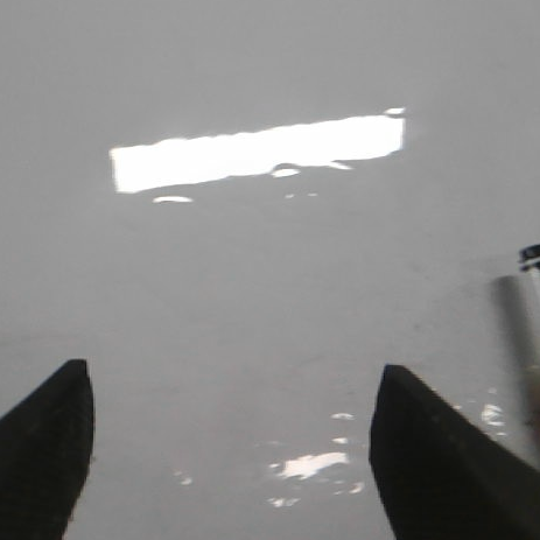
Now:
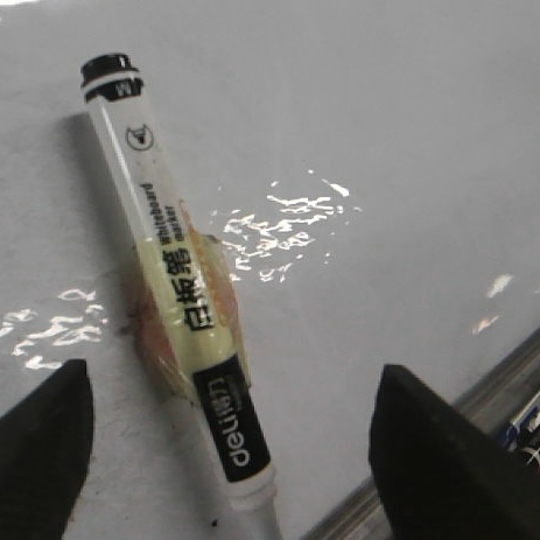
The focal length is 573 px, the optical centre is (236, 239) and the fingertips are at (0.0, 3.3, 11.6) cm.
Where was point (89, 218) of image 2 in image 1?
[508, 343]
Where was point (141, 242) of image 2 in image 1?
out of view
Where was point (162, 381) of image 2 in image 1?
out of view
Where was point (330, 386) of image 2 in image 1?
out of view
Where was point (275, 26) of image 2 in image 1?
out of view
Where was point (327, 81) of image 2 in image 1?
out of view
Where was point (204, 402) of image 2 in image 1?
out of view
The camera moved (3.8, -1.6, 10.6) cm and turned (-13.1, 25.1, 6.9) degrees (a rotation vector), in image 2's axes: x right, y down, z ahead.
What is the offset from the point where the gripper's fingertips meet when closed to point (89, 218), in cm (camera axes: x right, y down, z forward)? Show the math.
In image 1: (508, 343)
Lens distortion: small
Without the rotation = (508, 343) rotated by (13.1, -25.1, -6.9) degrees = (239, 190)
Disparity in x = 239 − 89 = 150 px
Pixels from centre = 239 − 236 = 3 px
Depth = (focal length × move right − pixels from centre × move ahead) ÷ disparity = (573 × 3.8 − 3 × 10.6) ÷ 150 = (2177.4 − 31.8) ÷ 150 = 2145.6 ÷ 150 = 14.3 cm
Right of the camera = (x − centre x) × depth ÷ focal length = (89 − 236) × 14.3 ÷ 573 = -3.7 cm
Down from the camera = (y − centre y) × depth ÷ focal length = (218 − 239) × 14.3 ÷ 573 = -0.5 cm
From the fingertips = (right, down, depth) − fingertips = (-3.7, -0.5, 14.3) − (0.0, 3.3, 11.6) = (-3.7, -3.8, 2.7) cm
Would the fingertips close on that exact spot? no
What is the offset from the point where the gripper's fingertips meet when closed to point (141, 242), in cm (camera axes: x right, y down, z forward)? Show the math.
In image 1: out of view, so can't triangulate
Estimated depth ≈ 13.9 cm
Right of the camera = (x − centre x) × depth ÷ focal length = (141 − 236) × 13.9 ÷ 573 = -2.3 cm
Down from the camera = (y − centre y) × depth ÷ focal length = (242 − 239) × 13.9 ÷ 573 = 0.1 cm
From the fingertips = (right, down, depth) − fingertips = (-2.3, 0.1, 13.9) − (0.0, 3.3, 11.6) = (-2.3, -3.2, 2.3) cm
Would the fingertips close on that exact spot? no
